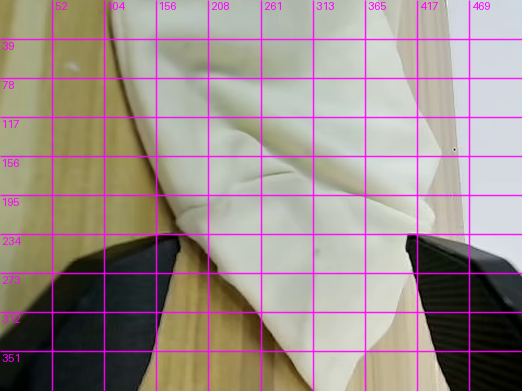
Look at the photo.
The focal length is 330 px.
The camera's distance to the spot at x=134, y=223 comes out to 0.104 m.
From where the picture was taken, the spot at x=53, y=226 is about 0.090 m away.
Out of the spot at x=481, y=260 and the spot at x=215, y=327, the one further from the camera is the spot at x=215, y=327.
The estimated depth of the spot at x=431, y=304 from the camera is 0.083 m.
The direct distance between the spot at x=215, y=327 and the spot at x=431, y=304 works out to 0.076 m.
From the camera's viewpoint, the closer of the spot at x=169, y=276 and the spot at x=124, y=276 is the spot at x=124, y=276.
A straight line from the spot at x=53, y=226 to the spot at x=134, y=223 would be 0.022 m long.
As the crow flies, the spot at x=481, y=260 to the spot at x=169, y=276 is 0.073 m.
